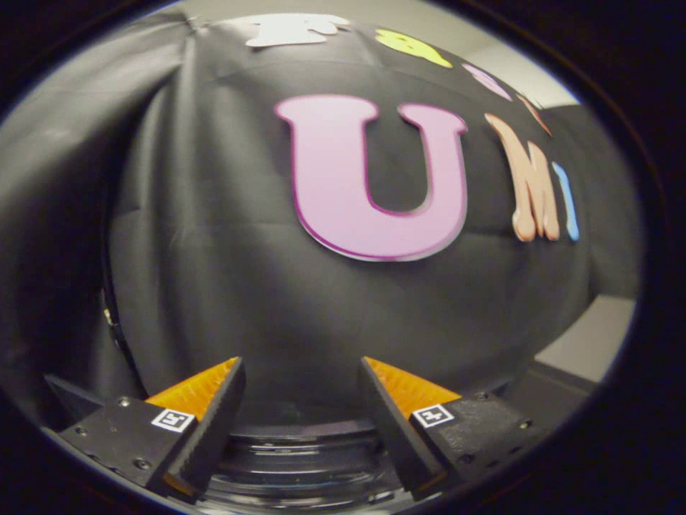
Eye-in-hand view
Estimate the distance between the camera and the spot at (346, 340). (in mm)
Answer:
I'd estimate 316 mm.
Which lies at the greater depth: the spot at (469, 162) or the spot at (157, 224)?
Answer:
I think the spot at (469, 162).
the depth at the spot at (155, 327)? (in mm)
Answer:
I'd estimate 230 mm.
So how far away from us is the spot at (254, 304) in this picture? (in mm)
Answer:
I'd estimate 288 mm.
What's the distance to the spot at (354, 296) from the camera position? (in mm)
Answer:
Roughly 316 mm.
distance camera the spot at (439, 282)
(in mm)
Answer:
Estimated at 339 mm.
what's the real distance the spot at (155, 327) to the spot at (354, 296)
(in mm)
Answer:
287 mm
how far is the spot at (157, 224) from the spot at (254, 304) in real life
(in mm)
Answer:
Close to 182 mm.
